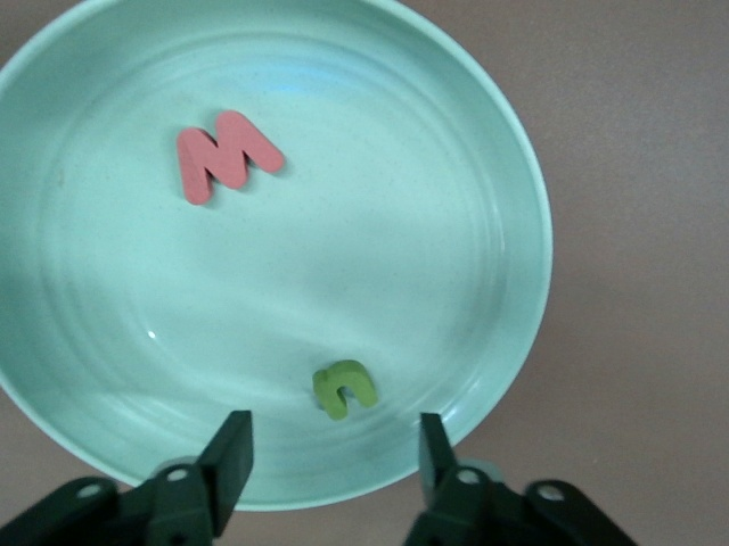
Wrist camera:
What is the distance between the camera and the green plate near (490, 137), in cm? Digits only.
14.9
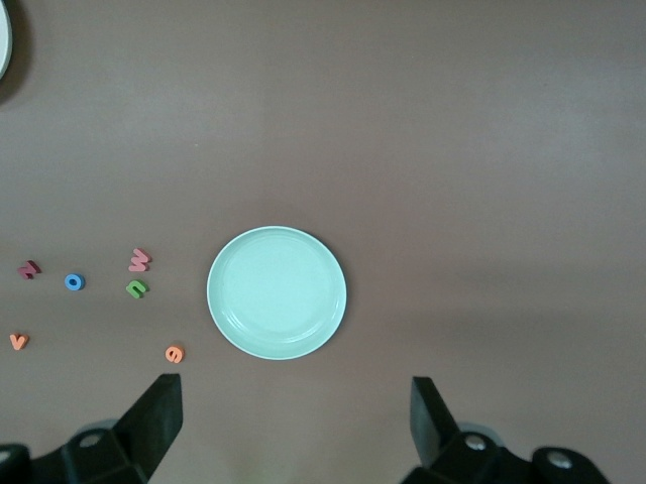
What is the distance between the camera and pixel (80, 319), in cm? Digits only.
60.1
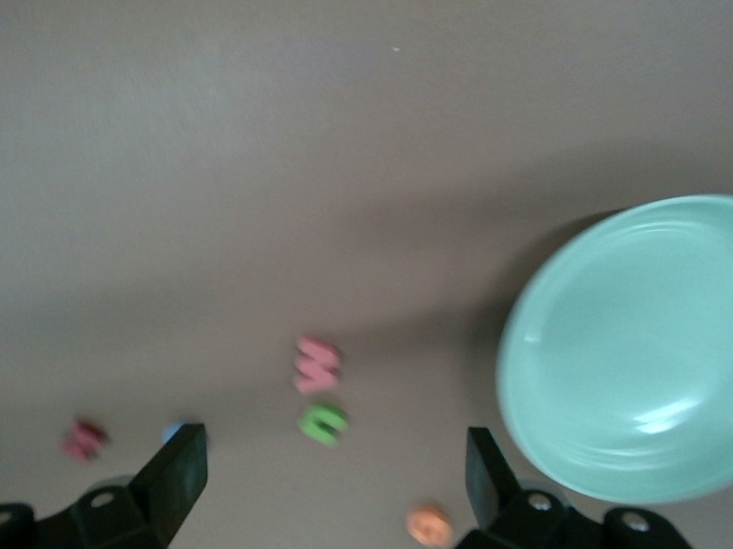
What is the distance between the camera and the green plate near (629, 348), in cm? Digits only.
27.7
